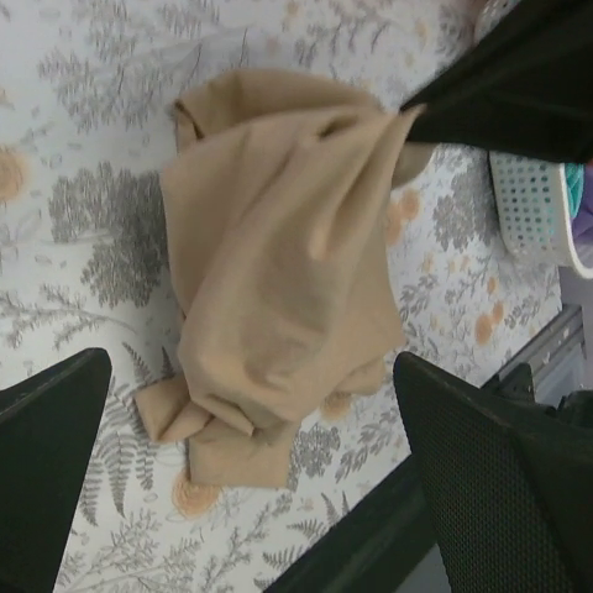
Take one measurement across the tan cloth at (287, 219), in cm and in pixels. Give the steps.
Physical size ≈ 28.8 cm
Endpoints: (250, 485), (308, 75)
Size in the image = √((308 − 250)² + (485 − 75)²) = 414 px
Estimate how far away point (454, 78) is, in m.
0.197
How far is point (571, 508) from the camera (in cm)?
6.6
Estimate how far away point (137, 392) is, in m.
0.310
